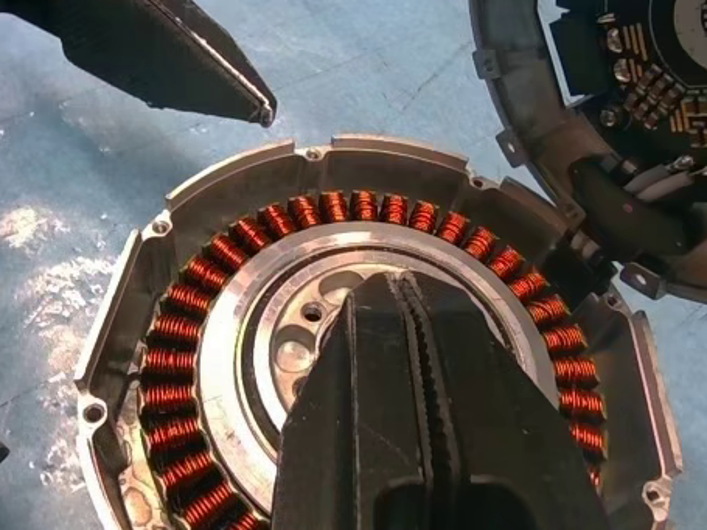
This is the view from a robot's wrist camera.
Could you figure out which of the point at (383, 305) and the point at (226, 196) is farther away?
point at (226, 196)
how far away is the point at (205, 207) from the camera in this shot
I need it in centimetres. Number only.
11.4
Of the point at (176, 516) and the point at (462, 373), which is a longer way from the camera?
point at (176, 516)
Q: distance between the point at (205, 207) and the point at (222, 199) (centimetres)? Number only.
0.4
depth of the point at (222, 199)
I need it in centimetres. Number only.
11.6
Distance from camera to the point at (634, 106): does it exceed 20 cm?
No
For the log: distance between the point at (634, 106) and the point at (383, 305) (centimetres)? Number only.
5.5
